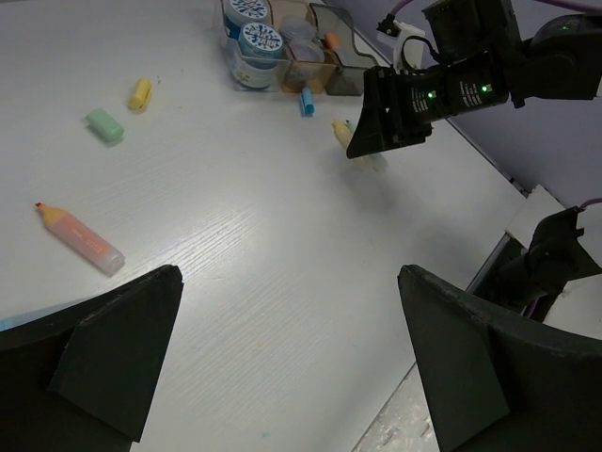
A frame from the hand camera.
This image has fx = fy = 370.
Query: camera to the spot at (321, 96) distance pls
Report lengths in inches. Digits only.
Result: 24.3
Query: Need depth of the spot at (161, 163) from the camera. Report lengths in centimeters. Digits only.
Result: 44.4
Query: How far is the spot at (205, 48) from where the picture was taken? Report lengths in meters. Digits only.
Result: 0.571
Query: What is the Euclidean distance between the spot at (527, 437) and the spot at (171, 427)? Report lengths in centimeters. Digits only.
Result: 32.5
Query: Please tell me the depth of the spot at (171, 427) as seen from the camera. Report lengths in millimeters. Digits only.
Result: 320
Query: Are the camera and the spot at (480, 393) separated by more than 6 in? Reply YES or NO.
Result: NO
